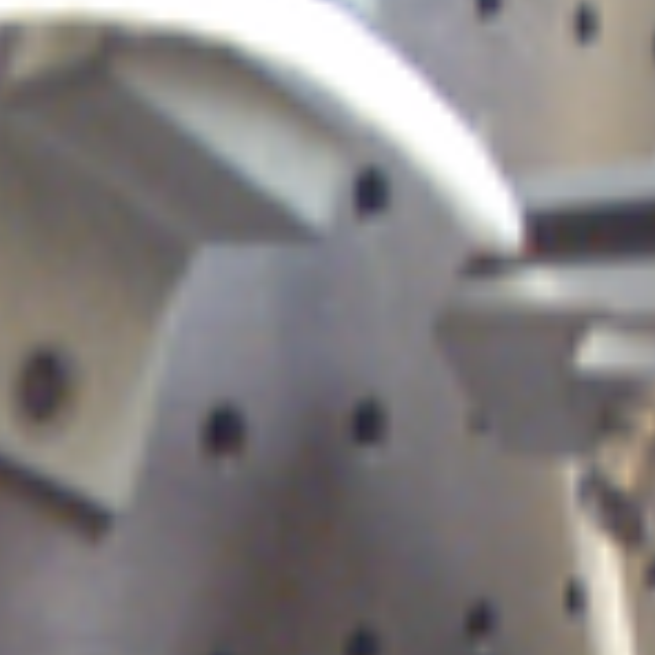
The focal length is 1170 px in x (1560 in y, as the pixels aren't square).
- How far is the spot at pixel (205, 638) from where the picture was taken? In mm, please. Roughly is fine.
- Looks like 146 mm.
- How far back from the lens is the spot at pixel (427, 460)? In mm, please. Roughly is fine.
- It's 170 mm away.
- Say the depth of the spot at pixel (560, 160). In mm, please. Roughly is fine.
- 189 mm.
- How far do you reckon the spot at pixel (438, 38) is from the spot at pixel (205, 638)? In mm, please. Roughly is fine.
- Around 73 mm.
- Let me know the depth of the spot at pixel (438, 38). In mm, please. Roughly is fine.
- Close to 170 mm.
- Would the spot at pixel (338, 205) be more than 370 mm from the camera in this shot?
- No.
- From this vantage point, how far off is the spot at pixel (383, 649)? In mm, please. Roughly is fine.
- The camera is 166 mm from the spot at pixel (383, 649).
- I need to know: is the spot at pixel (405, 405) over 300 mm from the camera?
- No.
